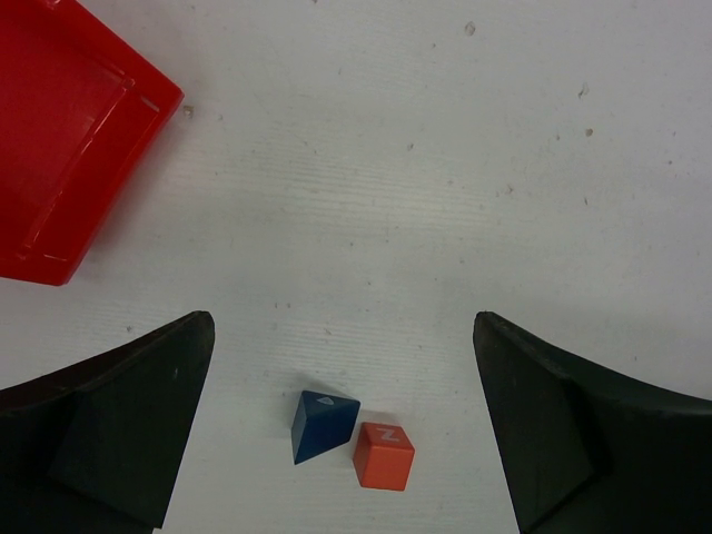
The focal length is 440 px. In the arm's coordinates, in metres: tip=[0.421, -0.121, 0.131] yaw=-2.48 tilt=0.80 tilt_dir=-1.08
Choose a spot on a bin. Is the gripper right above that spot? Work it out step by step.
Bin: pixel (67, 134)
Going straight down, the gripper lands at: (312, 297)
Offset right in the image ≈ -0.133 m
Offset up in the image ≈ 0.092 m
Image right, in the arm's axes = (cos(yaw), sin(yaw)) = (cos(-2.48), sin(-2.48)) = (-0.789, -0.614)
Image up, in the arm's axes = (-sin(yaw), cos(yaw)) = (0.614, -0.789)
Move = offset right × image right + offset up × image up = -0.133 × (-0.789, -0.614) + 0.092 × (0.614, -0.789) = (0.161, 0.009) m
Goal = tip + move = (0.421, -0.121) + (0.161, 0.009) = (0.582, -0.112) m
Length of the move = √(0.161² + 0.009²) = 0.161 m
Lined up (within 0.02 m)? 0.161 ≥ 0.02, so no
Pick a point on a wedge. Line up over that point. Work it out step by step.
Wedge: pixel (323, 424)
Going straight down, the gripper lands at: (312, 297)
Offset right in the image ≈ 0.005 m
Offset up in the image ≈ -0.075 m
Image right, in the arm's axes = (cos(yaw), sin(yaw)) = (cos(-2.48), sin(-2.48)) = (-0.789, -0.614)
Image up, in the arm's axes = (-sin(yaw), cos(yaw)) = (0.614, -0.789)
Move = offset right × image right + offset up × image up = 0.005 × (-0.789, -0.614) + (-0.075) × (0.614, -0.789) = (-0.050, 0.056) m
Goal = tip + move = (0.421, -0.121) + (-0.050, 0.056) = (0.371, -0.065) m
Length of the move = √((-0.050)² + 0.056²) = 0.075 m
Lined up already (within 0.02 m)? 0.075 ≥ 0.02, so no
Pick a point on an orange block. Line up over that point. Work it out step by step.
Orange block: pixel (384, 456)
Going straight down, the gripper lands at: (312, 297)
Offset right in the image ≈ 0.043 m
Offset up in the image ≈ -0.097 m
Image right, in the arm's axes = (cos(yaw), sin(yaw)) = (cos(-2.48), sin(-2.48)) = (-0.789, -0.614)
Image up, in the arm's axes = (-sin(yaw), cos(yaw)) = (0.614, -0.789)
Move = offset right × image right + offset up × image up = 0.043 × (-0.789, -0.614) + (-0.097) × (0.614, -0.789) = (-0.093, 0.050) m
Goal = tip + move = (0.421, -0.121) + (-0.093, 0.050) = (0.328, -0.071) m
Length of the move = √((-0.093)² + 0.050²) = 0.106 m
Lined up already (within 0.02 m)? 0.106 ≥ 0.02, so no
